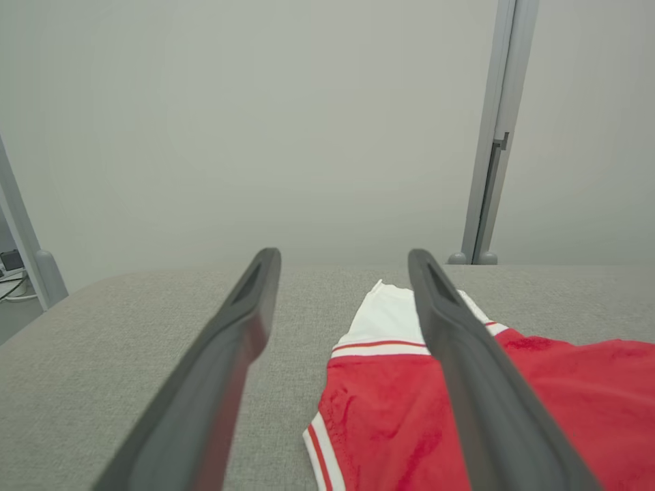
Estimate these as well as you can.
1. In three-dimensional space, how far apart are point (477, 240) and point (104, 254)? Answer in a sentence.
It comes to 34.8 in.
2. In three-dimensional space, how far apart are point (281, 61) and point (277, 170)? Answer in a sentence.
It comes to 8.1 in.
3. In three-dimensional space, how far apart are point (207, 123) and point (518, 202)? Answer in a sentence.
It comes to 26.2 in.
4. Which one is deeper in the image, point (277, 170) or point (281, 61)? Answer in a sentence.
I think point (277, 170).
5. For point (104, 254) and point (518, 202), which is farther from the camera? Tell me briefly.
Looks like point (104, 254).
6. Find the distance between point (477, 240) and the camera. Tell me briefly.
About 29.3 in.
